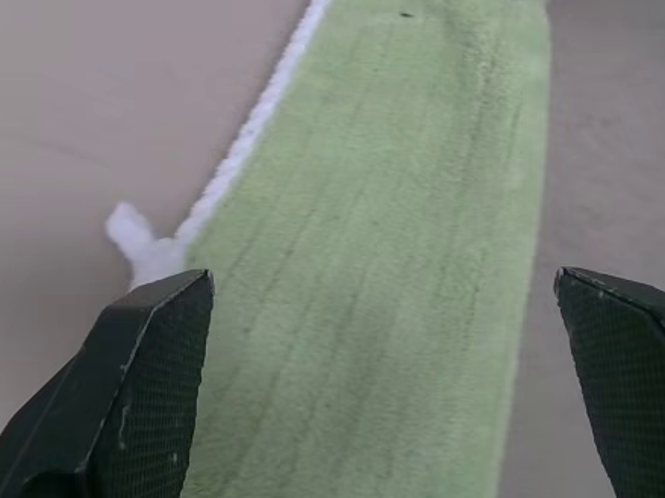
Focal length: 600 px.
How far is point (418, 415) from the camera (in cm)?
16.3
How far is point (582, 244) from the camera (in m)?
0.213
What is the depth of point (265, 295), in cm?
17.6
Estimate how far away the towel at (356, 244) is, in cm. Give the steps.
Physical span ≈ 14.0 cm
Edges: (108, 225), (532, 258)
Apparent span = √((532 − 108)² + (258 − 225)²) = 425 px
Depth = focal length × physical span / apparent span = 600 × 14.0 / 425 = 19.8 cm
